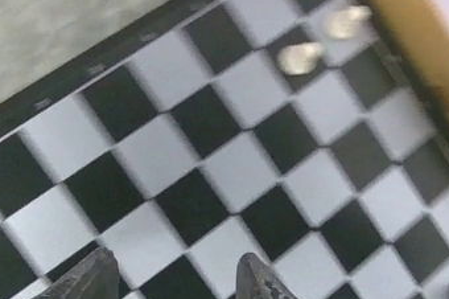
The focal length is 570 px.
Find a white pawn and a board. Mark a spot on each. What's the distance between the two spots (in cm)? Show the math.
White pawn: pixel (346, 21), depth ≈ 30.9 cm
Board: pixel (174, 155), depth ≈ 28.9 cm
Offset in the image plane ≈ 11.8 cm
Depth offset = 30.9 - 28.9 = 2.0 cm
Straight-line distance = √(offset in the image plane² + depth offset²) = √(11.8² + 2.0²) = 12.0 cm
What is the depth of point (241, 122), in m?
0.299
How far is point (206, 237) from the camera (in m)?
0.289
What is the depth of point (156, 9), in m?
0.293
